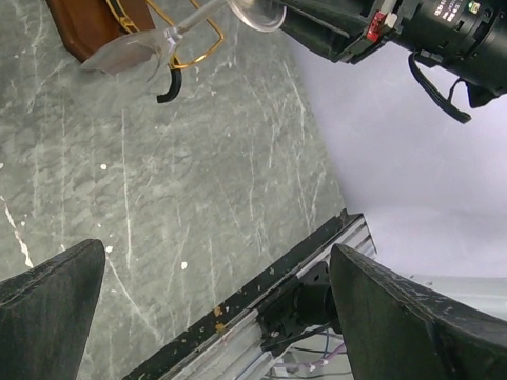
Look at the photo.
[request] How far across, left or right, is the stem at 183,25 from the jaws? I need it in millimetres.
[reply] Left by 30 millimetres.
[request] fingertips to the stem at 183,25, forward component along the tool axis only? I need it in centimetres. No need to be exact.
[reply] 21 centimetres.
